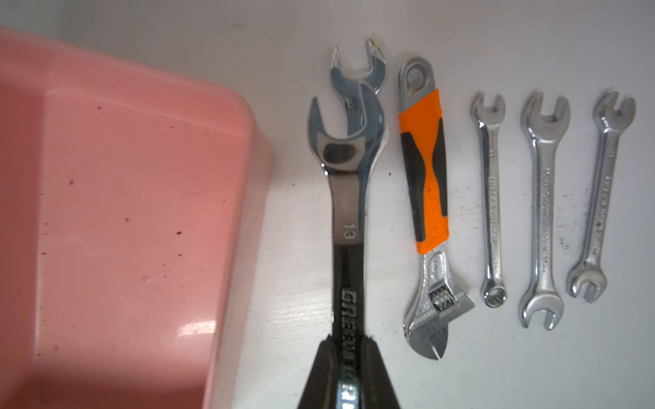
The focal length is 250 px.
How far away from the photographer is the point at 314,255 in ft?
0.629

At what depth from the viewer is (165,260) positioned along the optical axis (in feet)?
0.604

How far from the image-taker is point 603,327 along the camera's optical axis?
0.219 metres

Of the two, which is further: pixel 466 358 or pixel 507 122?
pixel 466 358

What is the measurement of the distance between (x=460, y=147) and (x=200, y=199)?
19.3cm

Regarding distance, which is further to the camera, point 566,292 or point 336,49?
point 566,292

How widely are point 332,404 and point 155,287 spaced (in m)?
0.171

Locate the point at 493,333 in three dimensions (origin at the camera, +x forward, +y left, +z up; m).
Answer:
(0.212, -0.147, -0.106)

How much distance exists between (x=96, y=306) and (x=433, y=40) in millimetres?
296

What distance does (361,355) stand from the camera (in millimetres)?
82

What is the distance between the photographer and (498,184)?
0.191 m

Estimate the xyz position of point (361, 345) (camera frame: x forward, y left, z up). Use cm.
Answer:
(8.2, -1.1, -4.3)

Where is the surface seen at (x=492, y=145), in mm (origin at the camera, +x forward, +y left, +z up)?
(186, -126, 41)

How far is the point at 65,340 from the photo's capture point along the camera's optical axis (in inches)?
7.35

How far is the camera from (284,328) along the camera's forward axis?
19.8 cm

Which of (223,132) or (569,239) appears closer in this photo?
(223,132)

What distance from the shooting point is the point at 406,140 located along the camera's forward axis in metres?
0.171

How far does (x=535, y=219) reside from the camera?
199 millimetres

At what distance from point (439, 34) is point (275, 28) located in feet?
0.370

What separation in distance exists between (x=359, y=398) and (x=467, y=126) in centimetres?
18.3

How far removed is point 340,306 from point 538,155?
0.206 metres
